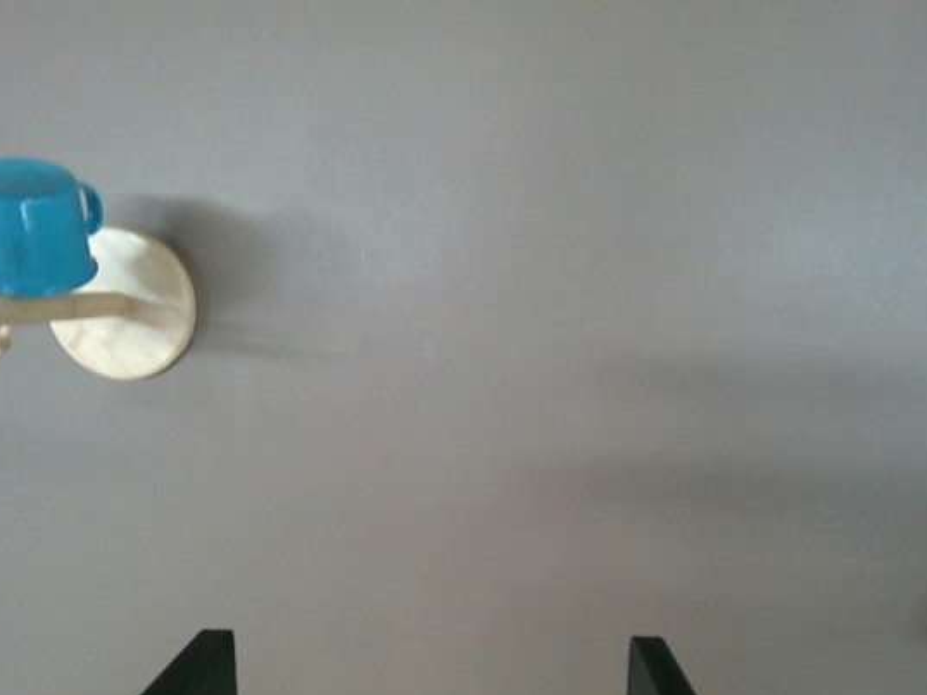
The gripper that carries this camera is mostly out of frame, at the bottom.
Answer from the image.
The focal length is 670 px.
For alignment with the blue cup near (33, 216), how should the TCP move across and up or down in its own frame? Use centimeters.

Left 27.3 centimeters, then up 17.0 centimeters.

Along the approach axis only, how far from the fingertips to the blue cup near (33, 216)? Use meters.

0.276 meters.

